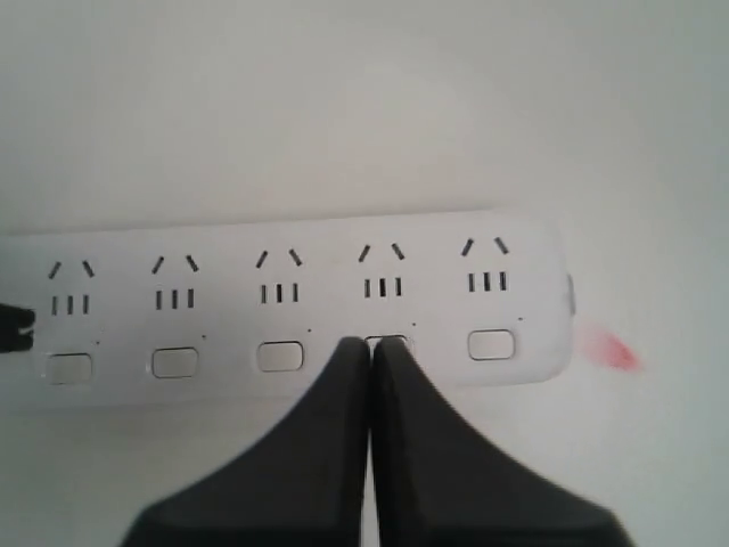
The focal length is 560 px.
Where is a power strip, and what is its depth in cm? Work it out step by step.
Location: (178, 313)
Endpoints: (37, 322), (571, 293)
Size in pixels = √((571 - 37)² + (322 - 293)²) = 535 px
Physical size ≈ 21.5 cm
Distance = focal length × physical size / size in pixels = 560 × 21.5 / 535 = 22.5 cm
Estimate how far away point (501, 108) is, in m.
0.261
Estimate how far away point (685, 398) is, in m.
0.243
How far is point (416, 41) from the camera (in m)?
0.266
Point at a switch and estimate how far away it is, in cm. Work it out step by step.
Location: (486, 344)
Endpoints: (468, 345), (514, 345)
Size in pixels = 514 - 468 = 46 px
Physical size ≈ 1.8 cm
Distance = focal length × physical size / size in pixels = 560 × 1.8 / 46 = 21.9 cm
